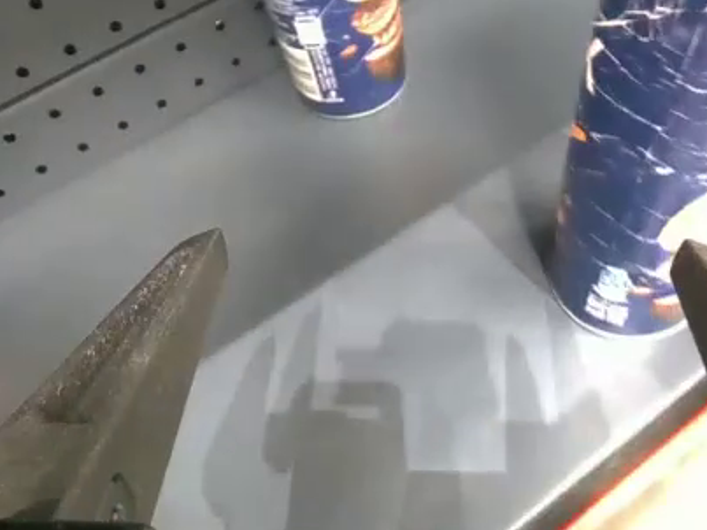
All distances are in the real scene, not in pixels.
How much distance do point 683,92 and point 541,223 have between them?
139 mm

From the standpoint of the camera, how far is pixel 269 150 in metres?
0.325

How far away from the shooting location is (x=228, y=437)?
0.231 m

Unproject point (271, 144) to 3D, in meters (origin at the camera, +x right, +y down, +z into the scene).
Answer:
(-0.045, -0.067, 0.327)

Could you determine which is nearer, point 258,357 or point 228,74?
point 258,357

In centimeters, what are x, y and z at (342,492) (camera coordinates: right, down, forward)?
(-0.4, 8.5, 21.3)

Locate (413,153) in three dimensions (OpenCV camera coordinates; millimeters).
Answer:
(32, -60, 309)

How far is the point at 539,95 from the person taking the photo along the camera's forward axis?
1.054 feet

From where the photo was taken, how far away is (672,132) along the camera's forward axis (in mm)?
144

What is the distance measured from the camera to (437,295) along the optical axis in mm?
254

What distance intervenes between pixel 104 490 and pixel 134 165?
0.287m

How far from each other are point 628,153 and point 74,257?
267mm

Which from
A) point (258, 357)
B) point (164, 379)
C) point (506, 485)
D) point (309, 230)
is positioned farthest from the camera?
point (309, 230)

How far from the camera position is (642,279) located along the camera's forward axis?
0.634 ft

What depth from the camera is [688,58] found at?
12.8 cm

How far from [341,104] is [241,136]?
0.061 metres

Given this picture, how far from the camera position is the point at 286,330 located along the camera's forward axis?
252 mm

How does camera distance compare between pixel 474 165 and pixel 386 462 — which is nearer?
pixel 386 462

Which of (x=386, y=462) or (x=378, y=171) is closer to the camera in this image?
(x=386, y=462)

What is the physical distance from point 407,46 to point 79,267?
0.225 m

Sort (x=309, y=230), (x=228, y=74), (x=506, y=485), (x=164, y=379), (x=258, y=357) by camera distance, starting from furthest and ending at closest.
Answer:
(x=228, y=74), (x=309, y=230), (x=258, y=357), (x=506, y=485), (x=164, y=379)

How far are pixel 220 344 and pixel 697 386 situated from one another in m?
0.200

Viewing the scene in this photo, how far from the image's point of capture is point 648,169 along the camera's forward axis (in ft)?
0.514
